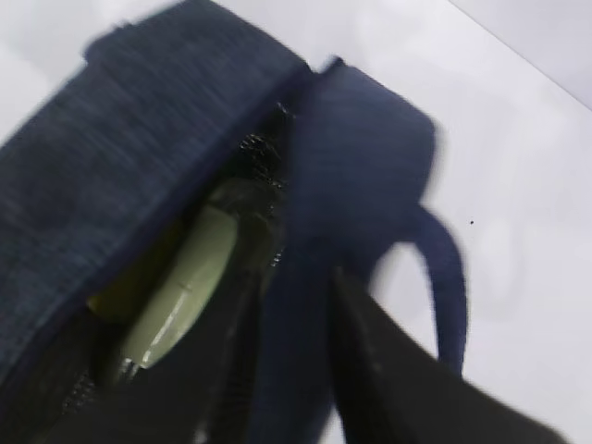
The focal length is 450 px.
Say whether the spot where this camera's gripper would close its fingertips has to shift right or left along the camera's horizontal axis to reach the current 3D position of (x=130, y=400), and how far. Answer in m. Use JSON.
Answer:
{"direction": "left", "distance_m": 0.023}

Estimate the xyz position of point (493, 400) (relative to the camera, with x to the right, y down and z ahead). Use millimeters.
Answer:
(28, 28, 66)

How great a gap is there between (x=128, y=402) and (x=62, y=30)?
0.316 m

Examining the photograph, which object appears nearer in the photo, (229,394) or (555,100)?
(229,394)

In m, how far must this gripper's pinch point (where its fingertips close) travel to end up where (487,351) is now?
0.317

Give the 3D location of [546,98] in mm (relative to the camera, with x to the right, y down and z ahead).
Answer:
(233, -100, 430)

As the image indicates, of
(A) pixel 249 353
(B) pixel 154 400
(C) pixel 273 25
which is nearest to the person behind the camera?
(B) pixel 154 400

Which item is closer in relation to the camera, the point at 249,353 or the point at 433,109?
the point at 249,353

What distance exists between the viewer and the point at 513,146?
1.353 ft

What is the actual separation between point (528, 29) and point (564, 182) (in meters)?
0.143

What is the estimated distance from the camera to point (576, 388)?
401mm

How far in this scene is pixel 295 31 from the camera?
1.188 ft

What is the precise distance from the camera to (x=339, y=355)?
0.104m

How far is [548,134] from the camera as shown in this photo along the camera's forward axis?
0.426 metres

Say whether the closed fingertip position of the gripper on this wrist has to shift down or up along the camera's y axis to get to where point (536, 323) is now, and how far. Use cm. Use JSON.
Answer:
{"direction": "down", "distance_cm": 7.7}

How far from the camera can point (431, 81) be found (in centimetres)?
39.4

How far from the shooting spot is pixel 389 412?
62 mm

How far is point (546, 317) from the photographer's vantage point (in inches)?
15.78

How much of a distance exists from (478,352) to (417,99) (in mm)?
217

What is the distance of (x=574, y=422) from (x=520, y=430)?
432mm

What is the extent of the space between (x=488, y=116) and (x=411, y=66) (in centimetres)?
8.5

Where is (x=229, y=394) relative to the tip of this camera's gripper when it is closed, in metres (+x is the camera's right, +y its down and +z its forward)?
(-0.010, 0.004, -0.049)

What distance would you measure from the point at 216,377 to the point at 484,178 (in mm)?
375

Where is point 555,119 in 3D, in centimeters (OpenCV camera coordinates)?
(24.2, -8.0, 43.0)

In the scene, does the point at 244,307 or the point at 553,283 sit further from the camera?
the point at 553,283

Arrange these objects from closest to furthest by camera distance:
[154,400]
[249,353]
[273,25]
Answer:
[154,400] → [249,353] → [273,25]

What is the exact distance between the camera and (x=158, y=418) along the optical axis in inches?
2.39
